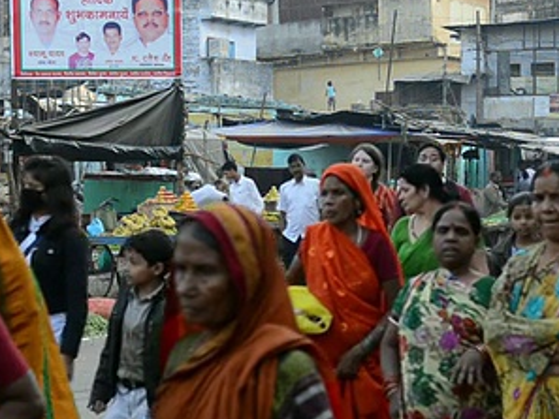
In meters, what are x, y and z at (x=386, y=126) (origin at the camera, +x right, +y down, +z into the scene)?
(1.85, -1.43, 21.96)

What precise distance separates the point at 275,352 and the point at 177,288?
262 millimetres

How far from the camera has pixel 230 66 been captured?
42.1m

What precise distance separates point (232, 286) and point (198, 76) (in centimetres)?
3835

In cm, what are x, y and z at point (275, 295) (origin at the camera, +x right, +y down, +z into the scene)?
(-1, 19, 274)

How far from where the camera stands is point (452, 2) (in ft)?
155

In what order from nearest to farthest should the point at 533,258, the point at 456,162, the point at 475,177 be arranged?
the point at 533,258, the point at 456,162, the point at 475,177

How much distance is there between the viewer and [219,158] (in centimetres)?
3289

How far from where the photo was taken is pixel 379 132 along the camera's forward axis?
21744mm

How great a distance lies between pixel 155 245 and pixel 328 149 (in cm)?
2425

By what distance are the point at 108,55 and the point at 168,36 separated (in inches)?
41.3

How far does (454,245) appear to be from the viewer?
15.8 feet

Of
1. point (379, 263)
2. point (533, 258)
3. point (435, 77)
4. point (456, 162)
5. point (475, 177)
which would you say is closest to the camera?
point (533, 258)

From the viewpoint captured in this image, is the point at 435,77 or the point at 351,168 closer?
the point at 351,168

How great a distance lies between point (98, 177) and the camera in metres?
21.3

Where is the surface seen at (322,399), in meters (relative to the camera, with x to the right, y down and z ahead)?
(0.09, 0.40, 2.66)

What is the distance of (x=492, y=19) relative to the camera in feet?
159

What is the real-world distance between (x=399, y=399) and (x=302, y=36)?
4222 cm

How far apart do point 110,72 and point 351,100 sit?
26.0 metres

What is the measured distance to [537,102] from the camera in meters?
39.6

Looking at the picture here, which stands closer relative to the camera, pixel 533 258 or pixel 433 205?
pixel 533 258

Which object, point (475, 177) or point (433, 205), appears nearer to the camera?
point (433, 205)

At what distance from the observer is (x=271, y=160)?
34.5 metres
